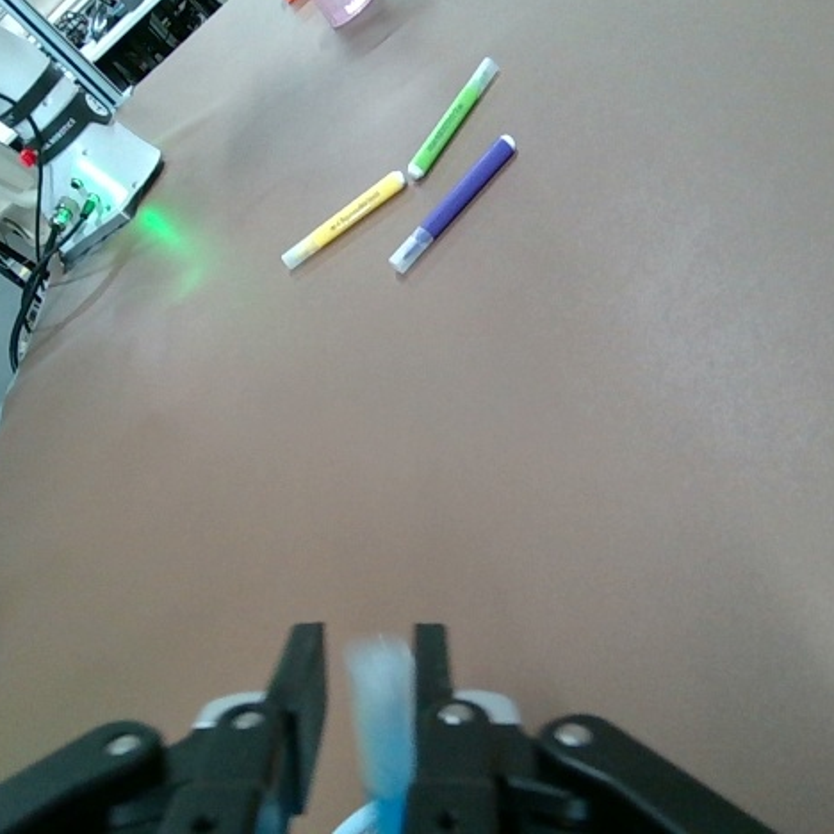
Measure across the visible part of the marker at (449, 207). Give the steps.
Actual size ~ 13.3 cm
Opposite edges: (394, 268), (512, 139)
Size in the image = sqrt((512 - 394)**2 + (268 - 139)**2) = 175 px
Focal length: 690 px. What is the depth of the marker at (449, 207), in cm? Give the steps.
Depth = focal length * actual size / size in the image = 690 * 13.3 / 175 = 52.4 cm
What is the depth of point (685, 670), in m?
0.265
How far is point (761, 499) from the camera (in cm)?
28.3
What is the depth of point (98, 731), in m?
0.110
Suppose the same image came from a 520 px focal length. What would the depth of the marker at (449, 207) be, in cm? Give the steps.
Depth = focal length * actual size / size in the image = 520 * 13.3 / 175 = 39.5 cm
